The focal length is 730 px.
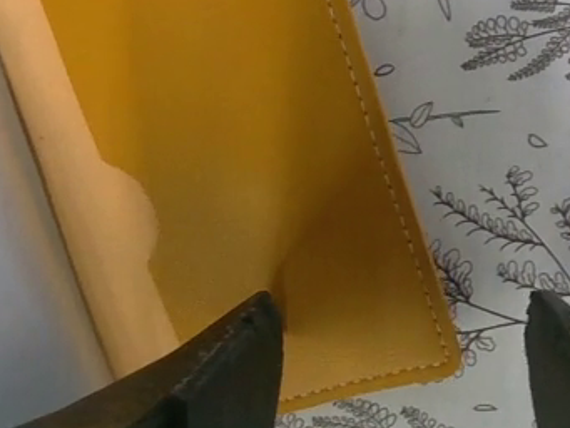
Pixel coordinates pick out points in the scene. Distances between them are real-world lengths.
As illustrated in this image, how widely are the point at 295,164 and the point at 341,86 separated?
0.061 ft

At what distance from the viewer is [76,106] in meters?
0.157

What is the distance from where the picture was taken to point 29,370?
0.155 metres

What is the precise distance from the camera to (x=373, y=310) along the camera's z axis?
0.151 m

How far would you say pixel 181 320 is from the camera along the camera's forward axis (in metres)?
0.158

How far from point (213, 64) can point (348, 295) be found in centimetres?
5.5

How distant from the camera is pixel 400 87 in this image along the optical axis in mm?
153

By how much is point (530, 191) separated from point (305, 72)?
5.4 centimetres

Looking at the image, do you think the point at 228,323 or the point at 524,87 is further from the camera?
the point at 524,87

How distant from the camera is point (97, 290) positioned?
0.533 ft

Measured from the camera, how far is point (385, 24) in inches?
5.99

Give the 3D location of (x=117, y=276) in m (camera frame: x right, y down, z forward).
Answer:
(-0.034, 0.013, 0.161)

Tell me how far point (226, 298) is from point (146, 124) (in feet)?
0.129

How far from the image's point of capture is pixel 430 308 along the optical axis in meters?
0.153

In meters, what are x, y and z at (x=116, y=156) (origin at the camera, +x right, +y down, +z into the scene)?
(-0.034, -0.012, 0.156)

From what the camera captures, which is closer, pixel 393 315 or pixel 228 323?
pixel 228 323

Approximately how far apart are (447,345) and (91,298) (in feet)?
0.254

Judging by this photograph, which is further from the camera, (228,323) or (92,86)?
(92,86)

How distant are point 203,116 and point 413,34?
4.7 cm

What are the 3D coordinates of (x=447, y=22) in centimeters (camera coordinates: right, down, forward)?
(3.4, -4.1, 15.0)

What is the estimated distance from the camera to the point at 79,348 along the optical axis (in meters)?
0.159
